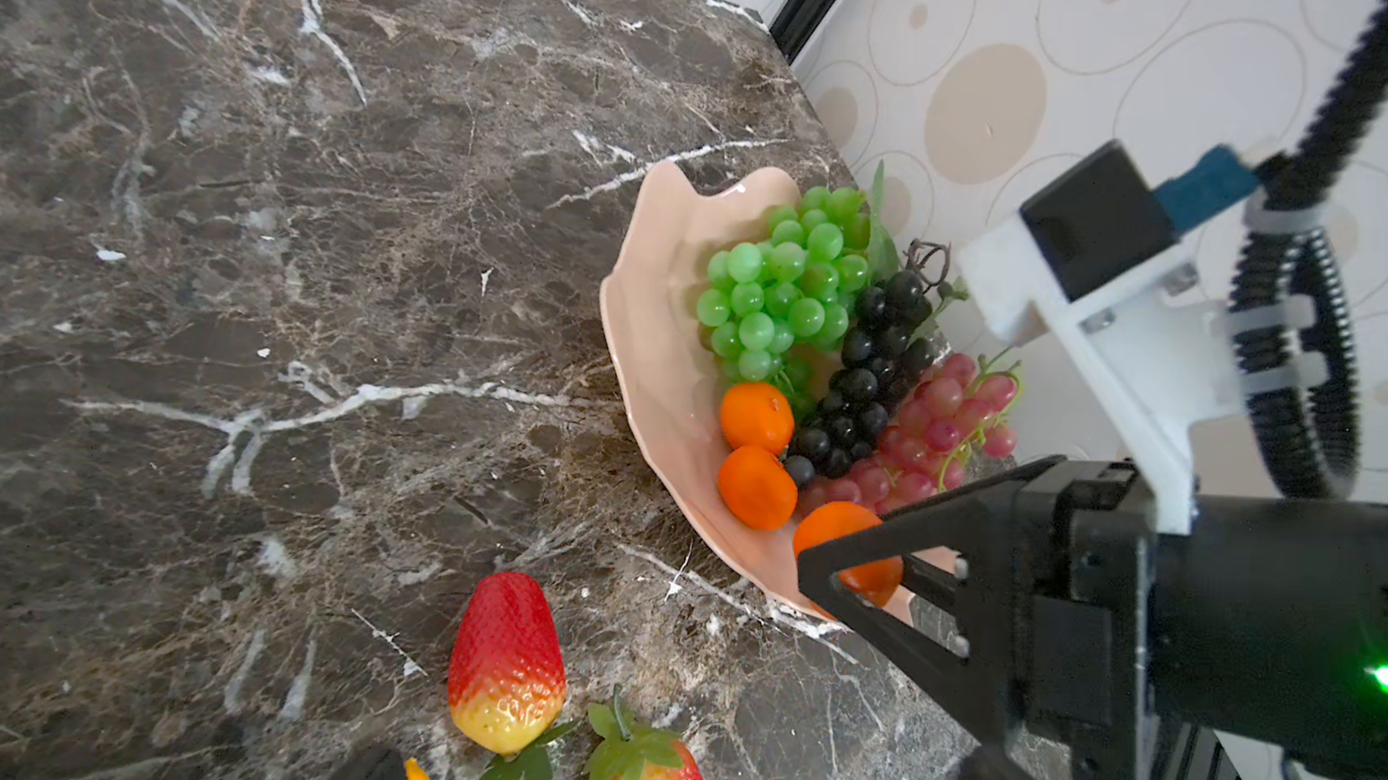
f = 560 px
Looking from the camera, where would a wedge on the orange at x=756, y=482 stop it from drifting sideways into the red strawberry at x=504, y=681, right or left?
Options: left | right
left

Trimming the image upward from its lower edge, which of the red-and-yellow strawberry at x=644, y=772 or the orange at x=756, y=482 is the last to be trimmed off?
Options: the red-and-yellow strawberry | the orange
the orange

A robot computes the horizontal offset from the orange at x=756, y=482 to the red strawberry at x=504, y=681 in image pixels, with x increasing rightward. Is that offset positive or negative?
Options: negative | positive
negative

